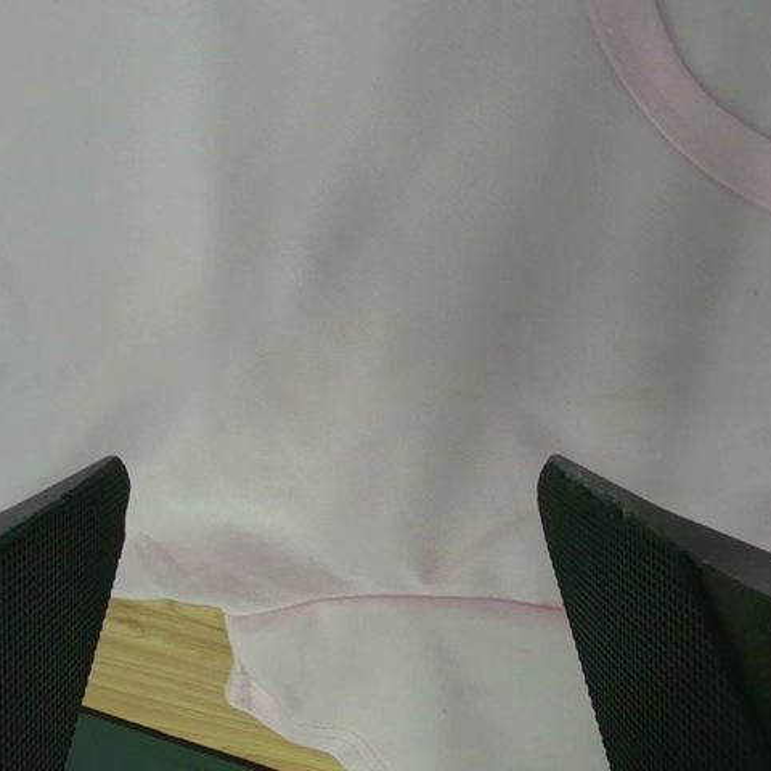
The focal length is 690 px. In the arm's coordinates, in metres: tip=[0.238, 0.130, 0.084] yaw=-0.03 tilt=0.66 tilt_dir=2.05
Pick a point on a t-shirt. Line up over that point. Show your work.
T-shirt: at (322, 252)
Where the gripper would land: (429, 363)
Offset right in the picture ≈ -0.036 m
Offset up in the picture ≈ 0.033 m
Picture right, in the arm's axes = (cos(yaw), sin(yaw)) = (cos(-0.03), sin(-0.03)) = (1.000, -0.030)
Picture up, in the arm's axes = (-sin(yaw), cos(yaw)) = (0.030, 1.000)
Move = offset right × picture right + offset up × picture up = -0.036 × (1.000, -0.030) + 0.033 × (0.030, 1.000) = (-0.035, 0.034) m
Goal = tip + move = (0.238, 0.130) + (-0.035, 0.034) = (0.203, 0.164) m
Length of the move = √((-0.035)² + 0.034²) = 0.049 m
Lined up before the move (within 0.02 m)? 0.049 ≥ 0.02, so no
